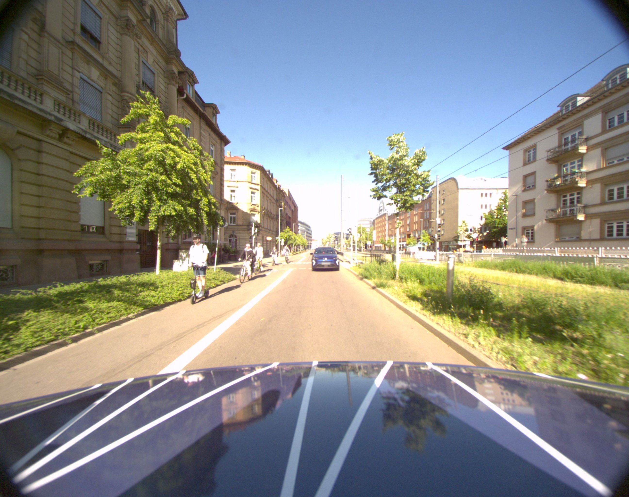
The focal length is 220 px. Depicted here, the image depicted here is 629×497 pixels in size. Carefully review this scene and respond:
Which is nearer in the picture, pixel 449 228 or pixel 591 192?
pixel 591 192

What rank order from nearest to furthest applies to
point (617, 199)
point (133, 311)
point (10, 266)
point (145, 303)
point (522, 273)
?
point (133, 311) < point (145, 303) < point (10, 266) < point (522, 273) < point (617, 199)

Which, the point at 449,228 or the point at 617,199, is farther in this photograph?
the point at 449,228

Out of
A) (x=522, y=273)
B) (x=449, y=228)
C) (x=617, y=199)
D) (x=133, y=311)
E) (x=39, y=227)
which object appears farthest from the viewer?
(x=449, y=228)

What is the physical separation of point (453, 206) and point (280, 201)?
142 feet

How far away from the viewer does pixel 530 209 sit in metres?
26.5

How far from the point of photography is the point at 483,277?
11329 millimetres

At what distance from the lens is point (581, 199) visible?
21.1 m

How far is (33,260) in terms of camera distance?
27.2 feet

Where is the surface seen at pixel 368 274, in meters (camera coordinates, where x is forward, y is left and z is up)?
(9.78, -2.32, -1.04)

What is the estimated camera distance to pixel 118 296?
583 centimetres

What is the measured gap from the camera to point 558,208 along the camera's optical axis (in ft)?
76.0

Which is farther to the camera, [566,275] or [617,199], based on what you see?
[617,199]

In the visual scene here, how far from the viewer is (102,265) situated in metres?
11.0

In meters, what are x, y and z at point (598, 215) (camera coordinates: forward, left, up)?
(19.77, -25.34, 3.18)

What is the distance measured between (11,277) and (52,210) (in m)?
2.72

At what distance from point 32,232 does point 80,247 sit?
163 centimetres

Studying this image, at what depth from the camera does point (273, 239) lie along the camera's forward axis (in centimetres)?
5002

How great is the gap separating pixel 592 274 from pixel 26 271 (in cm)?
2226

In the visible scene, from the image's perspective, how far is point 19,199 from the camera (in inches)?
313

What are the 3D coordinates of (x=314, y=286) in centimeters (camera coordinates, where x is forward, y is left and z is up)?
(926, 6, -151)

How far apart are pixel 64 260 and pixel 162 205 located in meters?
5.28

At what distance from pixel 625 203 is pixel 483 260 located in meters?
12.1
